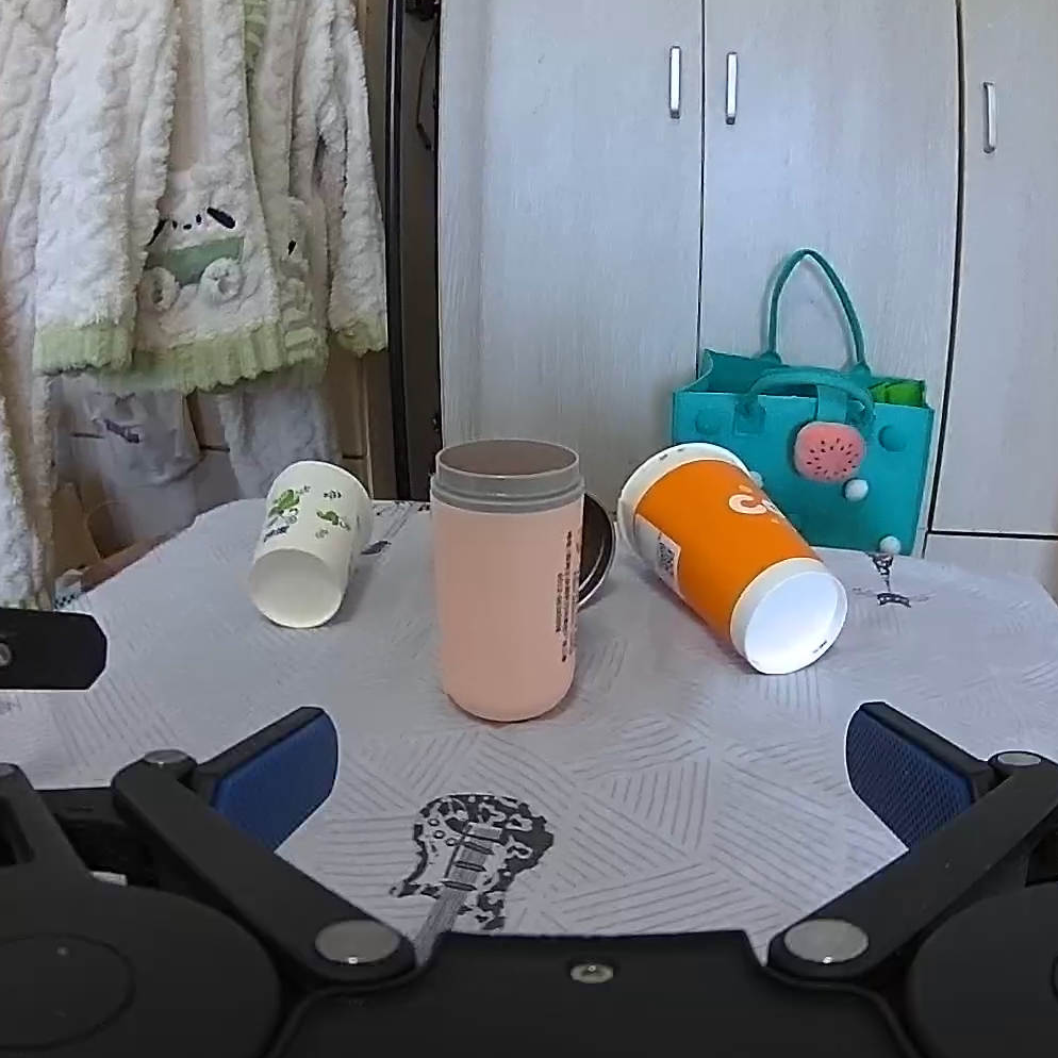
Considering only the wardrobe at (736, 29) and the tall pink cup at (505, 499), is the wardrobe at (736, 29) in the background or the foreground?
the background

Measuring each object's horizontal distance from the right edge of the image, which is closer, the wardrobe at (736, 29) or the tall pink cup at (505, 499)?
the wardrobe

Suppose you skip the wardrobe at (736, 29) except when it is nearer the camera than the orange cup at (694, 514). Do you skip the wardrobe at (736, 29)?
yes

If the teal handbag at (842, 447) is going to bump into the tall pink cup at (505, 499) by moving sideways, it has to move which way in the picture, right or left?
left

